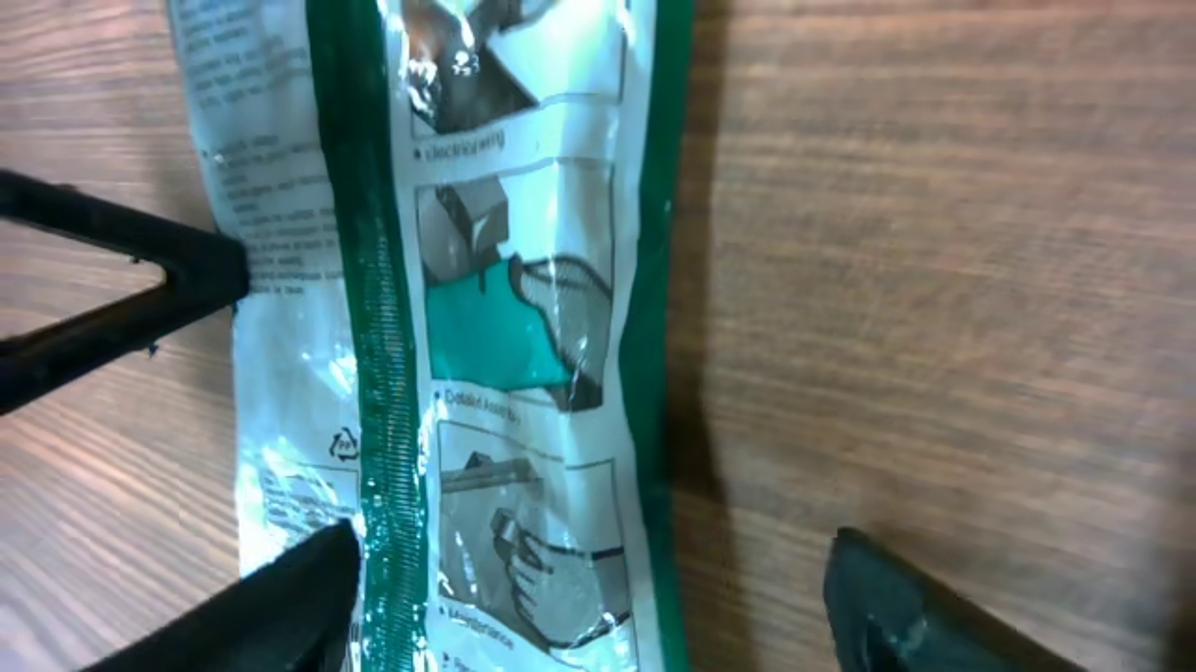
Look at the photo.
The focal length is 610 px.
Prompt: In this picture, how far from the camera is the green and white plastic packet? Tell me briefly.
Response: Somewhere near 10.4 centimetres.

